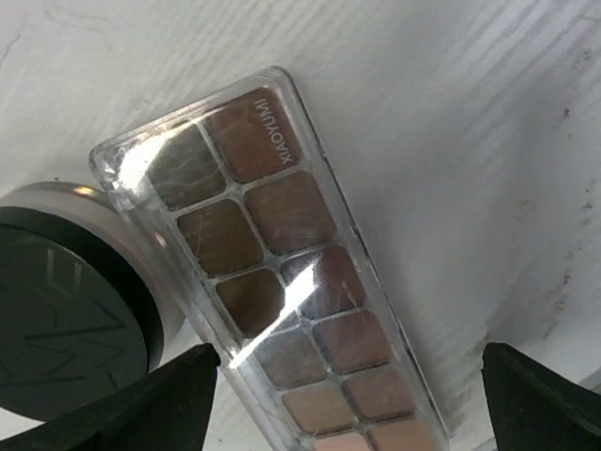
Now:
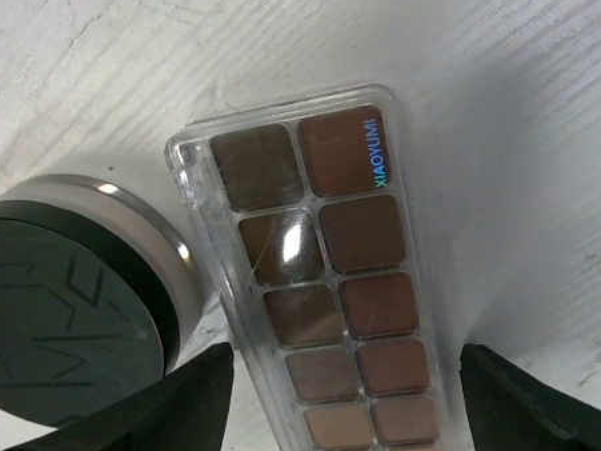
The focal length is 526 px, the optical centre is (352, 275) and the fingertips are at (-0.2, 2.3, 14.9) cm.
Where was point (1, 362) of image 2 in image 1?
out of view
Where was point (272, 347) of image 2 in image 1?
[235, 336]
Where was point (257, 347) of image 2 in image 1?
[222, 337]
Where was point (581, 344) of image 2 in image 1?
[536, 295]
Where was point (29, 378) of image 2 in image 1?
[27, 376]
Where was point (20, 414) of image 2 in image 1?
[23, 412]
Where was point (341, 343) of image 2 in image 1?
[298, 324]
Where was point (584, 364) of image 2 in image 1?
[544, 316]
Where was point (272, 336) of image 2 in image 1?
[232, 325]
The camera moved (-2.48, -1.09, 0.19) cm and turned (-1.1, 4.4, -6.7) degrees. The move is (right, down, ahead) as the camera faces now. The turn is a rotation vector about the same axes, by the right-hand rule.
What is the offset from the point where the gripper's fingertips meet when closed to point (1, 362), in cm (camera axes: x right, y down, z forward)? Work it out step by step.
Match in image 1: out of view, so can't triangulate
Depth by eye ≈ 12.9 cm
Right of the camera = (x − centre x) × depth / focal length = (1 − 352) × 12.9 / 526 = -8.6 cm
Down from the camera = (y − centre y) × depth / focal length = (362 − 275) × 12.9 / 526 = 2.1 cm
Offset = (right, down, depth) − fingertips = (-8.6, 2.1, 12.9) − (-0.2, 2.3, 14.9) = (-8.4, -0.2, -2.0) cm
If I closed now, would that point be between the fingertips? no
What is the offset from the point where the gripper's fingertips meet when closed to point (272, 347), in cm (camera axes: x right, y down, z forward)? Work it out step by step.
Match in image 1: (235, 336)
Lens distortion: small
Corrected for the turn = (235, 336) rotated by (1.1, -4.4, 6.7) degrees = (186, 310)
Shift in x = 186 − 272 = -86 px
Pixels from centre = 186 − 352 = -166 px
Depth = (focal length × move right − pixels from centre × move ahead) / shift = (526 × (-2.48) − (-166) × 0.19) / (-86) = (-1304.48 − (-31.54)) / (-86) = -1272.94 / (-86) = 14.8 cm
Right of the camera = (x − centre x) × depth / focal length = (272 − 352) × 14.8 / 526 = -2.3 cm
Down from the camera = (y − centre y) × depth / focal length = (347 − 275) × 14.8 / 526 = 2.0 cm
Offset = (right, down, depth) − fingertips = (-2.3, 2.0, 14.8) − (-0.2, 2.3, 14.9) = (-2.1, -0.3, -0.1) cm
If I closed now, would that point be between the fingertips? maybe
